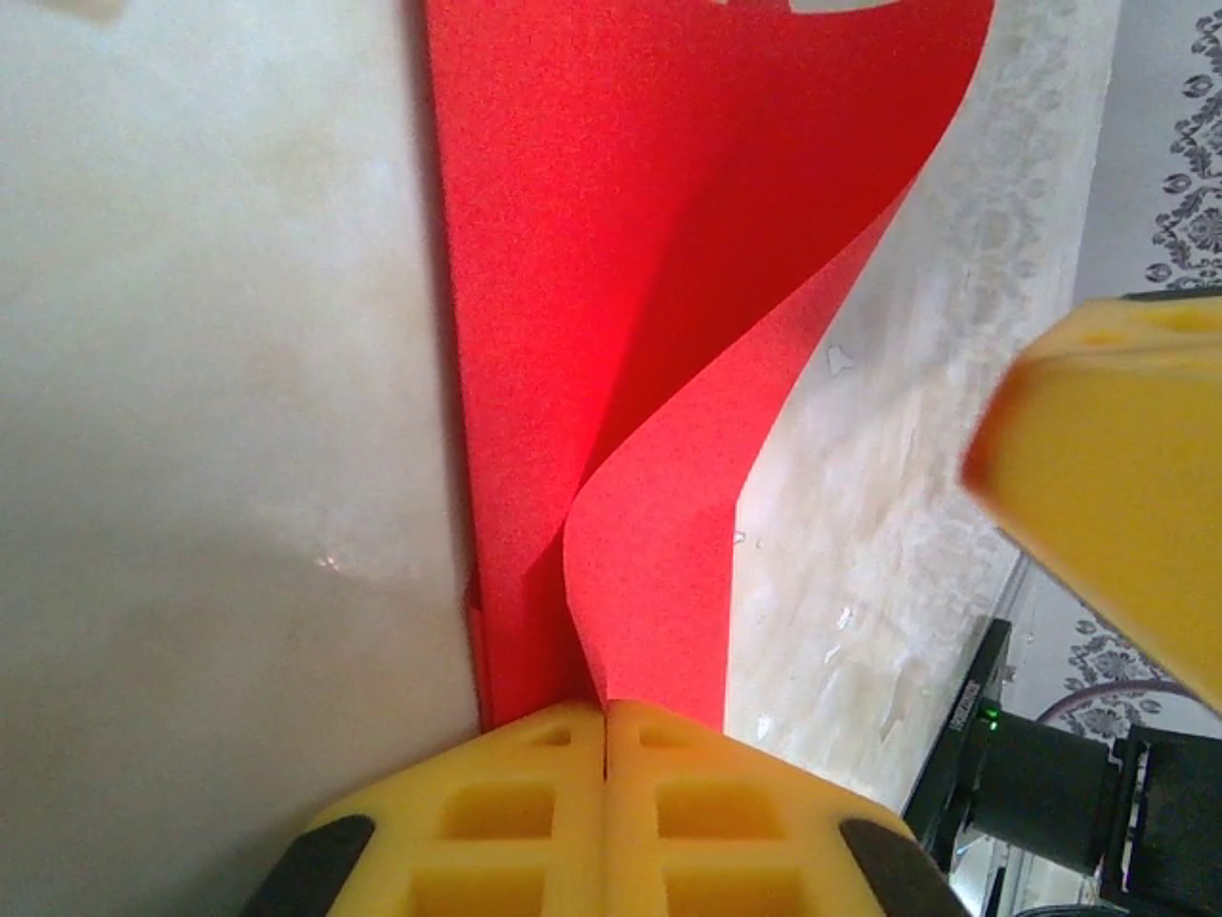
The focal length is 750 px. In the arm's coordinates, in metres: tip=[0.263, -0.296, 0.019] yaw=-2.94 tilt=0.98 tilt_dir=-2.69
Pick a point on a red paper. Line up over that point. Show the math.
Red paper: pixel (676, 176)
Spot straight below the gripper: (562, 721)
Offset right in the image ≈ 0.016 m
Offset up in the image ≈ 0.067 m
Image right, in the arm's axes = (cos(yaw), sin(yaw)) = (cos(-2.94), sin(-2.94)) = (-0.980, -0.200)
Image up, in the arm's axes = (-sin(yaw), cos(yaw)) = (0.200, -0.980)
Move = offset right × image right + offset up × image up = 0.016 × (-0.980, -0.200) + 0.067 × (0.200, -0.980) = (-0.002, -0.069) m
Target = tip + move = (0.263, -0.296) + (-0.002, -0.069) = (0.261, -0.365) m
Length of the move = √((-0.002)² + (-0.069)²) = 0.069 m
Lined up before the move (within 0.02 m)? 0.069 ≥ 0.02, so no
